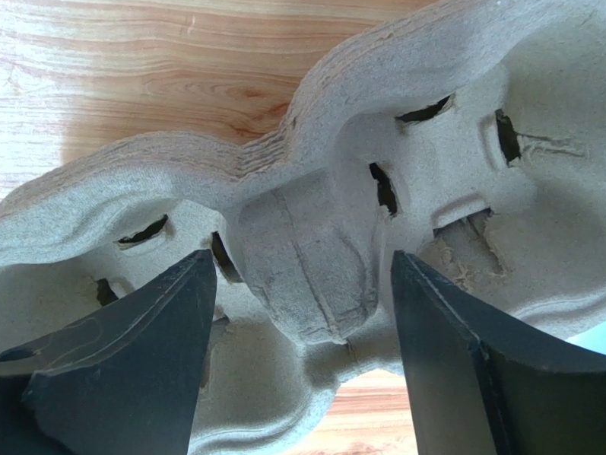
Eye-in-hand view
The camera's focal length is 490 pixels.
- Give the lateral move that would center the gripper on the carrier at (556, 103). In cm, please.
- About 7.4 cm to the right, I think.
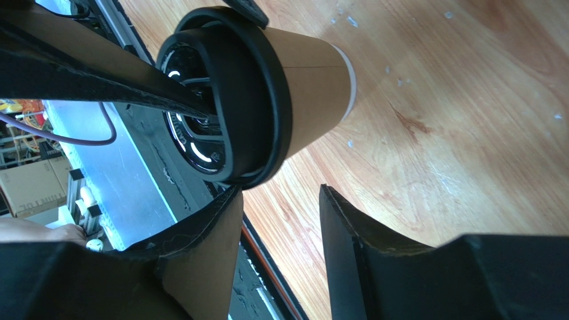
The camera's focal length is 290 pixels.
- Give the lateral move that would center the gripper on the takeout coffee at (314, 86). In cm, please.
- About 1.6 cm to the right, I think.
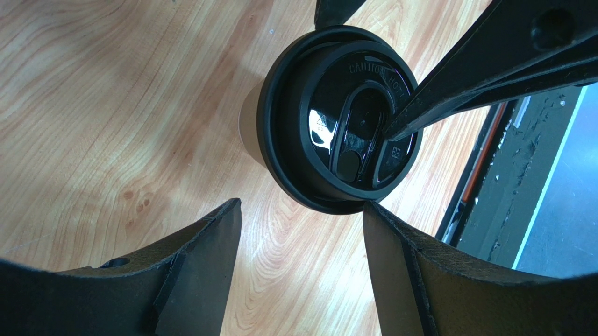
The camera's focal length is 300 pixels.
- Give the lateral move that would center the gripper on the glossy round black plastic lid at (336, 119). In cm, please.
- About 1.4 cm to the right, I think.
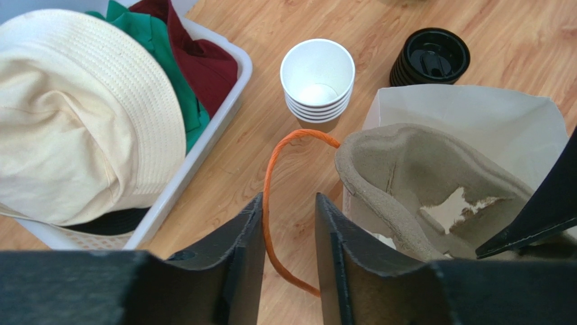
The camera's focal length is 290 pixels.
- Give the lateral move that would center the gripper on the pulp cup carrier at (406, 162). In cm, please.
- About 7.3 cm to the right, I think.
